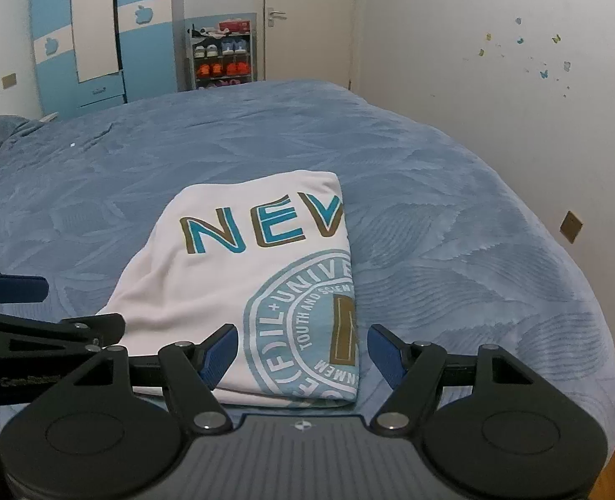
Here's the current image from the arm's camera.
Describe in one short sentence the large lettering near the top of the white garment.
It shows the letters "NEV" in blue and brown.
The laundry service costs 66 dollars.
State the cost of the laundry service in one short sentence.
The laundry service costs 66 dollars.
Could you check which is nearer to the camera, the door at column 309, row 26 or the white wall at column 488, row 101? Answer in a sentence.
Looking at the door at column 309, row 26 and the white wall at column 488, row 101, the camera sits closer to the white wall.
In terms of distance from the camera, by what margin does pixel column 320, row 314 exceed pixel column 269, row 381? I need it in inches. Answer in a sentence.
The range offset of pixel column 320, row 314 beyond pixel column 269, row 381 is 1.8 inches.
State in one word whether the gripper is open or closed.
Open
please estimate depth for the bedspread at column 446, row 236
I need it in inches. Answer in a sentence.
The bedspread at column 446, row 236 sits 17.9 inches from the camera.
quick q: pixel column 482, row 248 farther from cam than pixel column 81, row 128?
no
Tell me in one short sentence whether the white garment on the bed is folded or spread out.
The white garment is folded.
